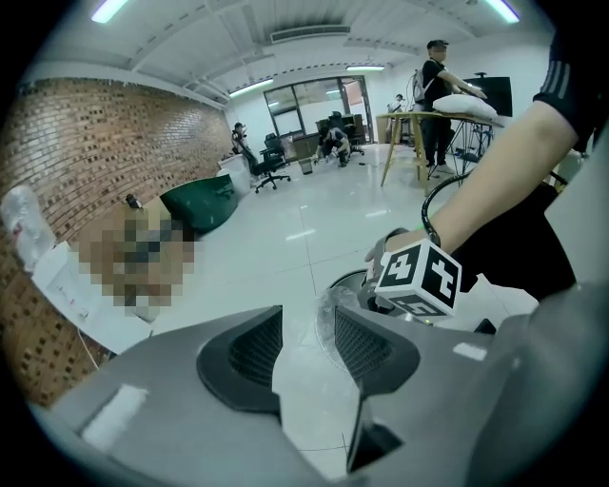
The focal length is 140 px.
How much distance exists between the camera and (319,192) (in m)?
1.677

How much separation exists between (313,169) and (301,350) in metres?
2.908

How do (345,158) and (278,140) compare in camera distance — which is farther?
(278,140)

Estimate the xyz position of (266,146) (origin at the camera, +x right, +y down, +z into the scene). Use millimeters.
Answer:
(-1203, -2800, 3864)

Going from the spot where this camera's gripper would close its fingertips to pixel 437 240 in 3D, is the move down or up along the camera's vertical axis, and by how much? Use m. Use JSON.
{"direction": "up", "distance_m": 0.051}

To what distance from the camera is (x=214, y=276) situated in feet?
3.114

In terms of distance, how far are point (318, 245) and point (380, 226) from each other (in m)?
0.449

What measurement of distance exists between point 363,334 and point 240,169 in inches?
133.99

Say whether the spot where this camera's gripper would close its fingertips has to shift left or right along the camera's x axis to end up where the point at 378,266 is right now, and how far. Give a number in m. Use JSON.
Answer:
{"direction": "right", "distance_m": 0.094}

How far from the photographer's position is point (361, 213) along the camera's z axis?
1114mm

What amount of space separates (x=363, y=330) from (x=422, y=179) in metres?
1.983

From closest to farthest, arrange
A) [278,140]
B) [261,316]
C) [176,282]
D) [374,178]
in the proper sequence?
[261,316] < [176,282] < [374,178] < [278,140]

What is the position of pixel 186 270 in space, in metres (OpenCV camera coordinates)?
(-1.116, 0.299, 1.101)

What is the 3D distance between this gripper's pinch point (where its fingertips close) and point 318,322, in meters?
0.218

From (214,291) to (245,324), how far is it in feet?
3.259

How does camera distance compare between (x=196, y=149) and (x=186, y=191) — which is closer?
(x=186, y=191)

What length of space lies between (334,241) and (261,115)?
474.0 cm

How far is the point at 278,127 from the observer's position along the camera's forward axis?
3710 millimetres

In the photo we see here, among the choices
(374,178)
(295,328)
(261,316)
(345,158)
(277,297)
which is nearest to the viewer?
(261,316)

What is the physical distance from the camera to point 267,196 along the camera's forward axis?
2.087 meters

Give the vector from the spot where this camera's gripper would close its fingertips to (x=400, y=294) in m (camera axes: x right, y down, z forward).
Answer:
(0.089, 0.004, 0.018)

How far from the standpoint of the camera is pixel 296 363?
1.438 feet

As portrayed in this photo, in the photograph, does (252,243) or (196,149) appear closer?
(252,243)

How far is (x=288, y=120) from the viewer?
360.2cm

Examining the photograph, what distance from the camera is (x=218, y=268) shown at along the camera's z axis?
101.1 centimetres

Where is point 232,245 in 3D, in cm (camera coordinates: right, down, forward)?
(-66.8, 6.5, 121.8)

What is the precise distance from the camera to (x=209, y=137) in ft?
8.100
